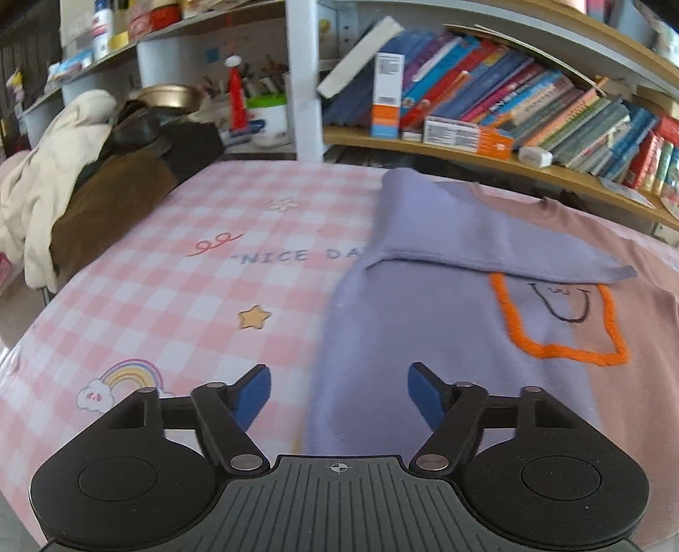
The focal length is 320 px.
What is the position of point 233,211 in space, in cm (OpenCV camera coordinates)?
(-13.3, -10.1, 37.1)

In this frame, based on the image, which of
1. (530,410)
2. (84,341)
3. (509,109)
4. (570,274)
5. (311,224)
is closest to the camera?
(530,410)

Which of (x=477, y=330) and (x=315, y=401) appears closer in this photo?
(x=315, y=401)

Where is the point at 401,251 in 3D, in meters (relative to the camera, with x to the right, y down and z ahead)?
(0.054, -0.037, 0.280)

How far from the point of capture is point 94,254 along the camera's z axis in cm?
30.6

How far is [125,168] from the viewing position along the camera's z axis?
34.3cm

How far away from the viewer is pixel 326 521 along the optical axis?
0.04 m

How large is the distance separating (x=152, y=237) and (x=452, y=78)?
50.3cm

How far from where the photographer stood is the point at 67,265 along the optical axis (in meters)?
0.29

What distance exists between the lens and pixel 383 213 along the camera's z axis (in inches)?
12.87

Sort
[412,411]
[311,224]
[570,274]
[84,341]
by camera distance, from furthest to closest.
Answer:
1. [311,224]
2. [570,274]
3. [84,341]
4. [412,411]

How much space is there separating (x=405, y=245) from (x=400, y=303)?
7.0 centimetres

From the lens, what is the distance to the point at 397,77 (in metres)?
0.39

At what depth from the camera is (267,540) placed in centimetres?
3.9

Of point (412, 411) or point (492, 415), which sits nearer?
point (492, 415)

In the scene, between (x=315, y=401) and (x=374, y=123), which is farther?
(x=374, y=123)

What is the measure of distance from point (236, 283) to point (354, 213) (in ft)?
0.53

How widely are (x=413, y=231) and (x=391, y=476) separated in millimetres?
271

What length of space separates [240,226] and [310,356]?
0.647ft

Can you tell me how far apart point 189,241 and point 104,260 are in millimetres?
121

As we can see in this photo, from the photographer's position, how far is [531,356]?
0.652 ft

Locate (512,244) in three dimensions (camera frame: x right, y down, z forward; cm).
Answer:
(17.6, -5.0, 29.1)

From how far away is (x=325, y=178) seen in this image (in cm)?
43.6
